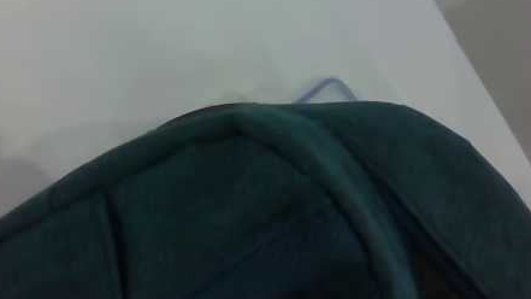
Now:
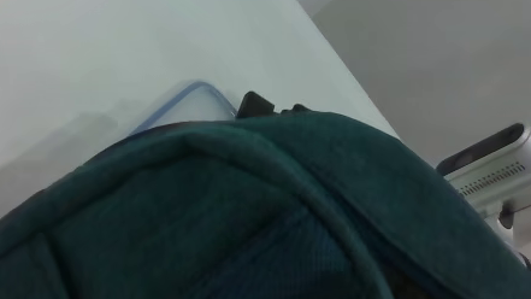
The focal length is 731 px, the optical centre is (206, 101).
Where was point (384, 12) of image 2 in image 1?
[523, 15]
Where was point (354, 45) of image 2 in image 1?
[486, 45]
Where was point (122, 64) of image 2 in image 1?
[259, 54]
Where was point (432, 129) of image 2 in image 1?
out of view
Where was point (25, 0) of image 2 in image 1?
out of view
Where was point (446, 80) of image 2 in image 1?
out of view
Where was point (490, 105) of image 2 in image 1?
out of view
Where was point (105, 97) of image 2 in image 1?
[242, 84]
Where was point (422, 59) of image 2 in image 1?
out of view
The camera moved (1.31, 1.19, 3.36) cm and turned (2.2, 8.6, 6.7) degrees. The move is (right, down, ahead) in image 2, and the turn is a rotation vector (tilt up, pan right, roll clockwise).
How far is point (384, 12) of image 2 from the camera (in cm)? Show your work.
In image 1: (523, 15)
Lens distortion: small
Without the rotation = (523, 15) rotated by (-2.2, -8.6, -6.7) degrees = (389, 19)
Disparity in y = 19 - 12 = 7 px, too small to triangulate
Depth ≈ 161.5 cm
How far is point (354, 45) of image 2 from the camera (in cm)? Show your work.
In image 1: (486, 45)
Lens distortion: small
Without the rotation = (486, 45) rotated by (-2.2, -8.6, -6.7) degrees = (359, 50)
Disparity in x = 359 - 354 = 5 px, too small to triangulate
Depth ≈ 165.3 cm
